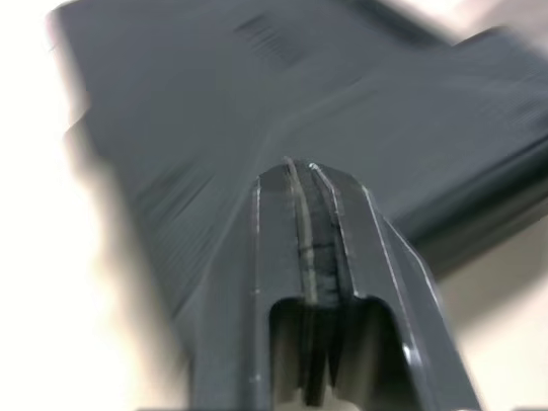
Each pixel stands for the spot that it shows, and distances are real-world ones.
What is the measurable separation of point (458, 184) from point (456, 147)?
0.014 metres

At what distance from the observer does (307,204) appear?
68 millimetres

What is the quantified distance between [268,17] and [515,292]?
161 mm

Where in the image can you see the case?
(311,82)

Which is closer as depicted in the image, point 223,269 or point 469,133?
point 223,269

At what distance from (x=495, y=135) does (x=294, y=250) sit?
0.096m

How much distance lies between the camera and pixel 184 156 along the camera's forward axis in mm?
142

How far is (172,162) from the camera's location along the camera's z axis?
0.465ft

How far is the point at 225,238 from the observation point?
0.071 metres

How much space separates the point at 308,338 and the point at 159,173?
9.9 centimetres

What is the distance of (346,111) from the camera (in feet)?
0.458

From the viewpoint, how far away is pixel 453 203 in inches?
4.44

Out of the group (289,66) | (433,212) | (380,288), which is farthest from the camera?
(289,66)

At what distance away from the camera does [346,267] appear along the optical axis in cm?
5.8

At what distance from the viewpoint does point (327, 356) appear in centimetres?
6.1

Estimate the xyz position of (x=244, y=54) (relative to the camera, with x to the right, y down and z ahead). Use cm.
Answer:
(-1.3, -6.7, 17.6)

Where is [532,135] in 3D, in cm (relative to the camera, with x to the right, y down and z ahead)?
(8.3, -2.3, 12.5)

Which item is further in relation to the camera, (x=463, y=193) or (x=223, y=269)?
(x=463, y=193)
